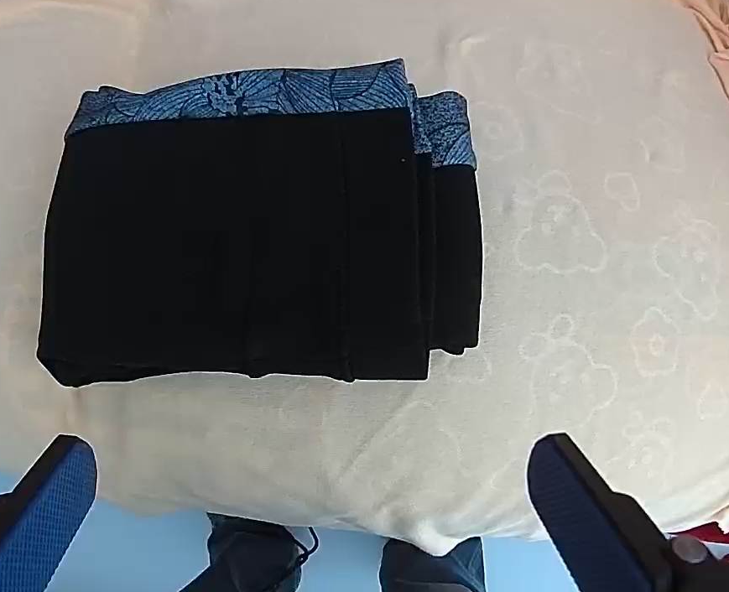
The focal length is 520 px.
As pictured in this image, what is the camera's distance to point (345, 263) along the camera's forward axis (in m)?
0.196

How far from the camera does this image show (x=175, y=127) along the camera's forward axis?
20.7cm

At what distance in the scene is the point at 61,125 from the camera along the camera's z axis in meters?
0.268

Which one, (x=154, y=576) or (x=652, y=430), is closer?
(x=652, y=430)

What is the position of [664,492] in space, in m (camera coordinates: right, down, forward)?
(0.182, 0.116, 0.255)

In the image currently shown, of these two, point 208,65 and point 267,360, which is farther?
point 208,65

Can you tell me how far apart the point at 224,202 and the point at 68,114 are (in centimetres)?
16.2

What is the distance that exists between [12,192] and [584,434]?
0.359 m

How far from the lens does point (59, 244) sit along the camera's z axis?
0.660 feet

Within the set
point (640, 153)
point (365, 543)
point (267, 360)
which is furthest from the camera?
point (365, 543)

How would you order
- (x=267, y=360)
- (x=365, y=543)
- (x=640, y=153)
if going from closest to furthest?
(x=267, y=360)
(x=640, y=153)
(x=365, y=543)

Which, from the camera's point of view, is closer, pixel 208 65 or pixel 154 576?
pixel 208 65

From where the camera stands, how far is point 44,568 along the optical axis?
0.253 ft

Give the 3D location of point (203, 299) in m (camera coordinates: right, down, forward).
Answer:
(-0.063, 0.002, 0.197)

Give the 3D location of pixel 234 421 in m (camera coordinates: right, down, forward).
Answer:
(-0.060, 0.059, 0.233)

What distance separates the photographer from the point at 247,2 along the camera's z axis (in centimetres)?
28.5

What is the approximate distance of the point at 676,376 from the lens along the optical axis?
259 millimetres

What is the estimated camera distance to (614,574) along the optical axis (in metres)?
0.074

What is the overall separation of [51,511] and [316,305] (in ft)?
0.412

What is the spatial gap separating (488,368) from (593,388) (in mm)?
63

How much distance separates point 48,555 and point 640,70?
15.13 inches

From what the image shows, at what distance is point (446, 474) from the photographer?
0.240 m

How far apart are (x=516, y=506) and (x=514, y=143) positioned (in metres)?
0.194
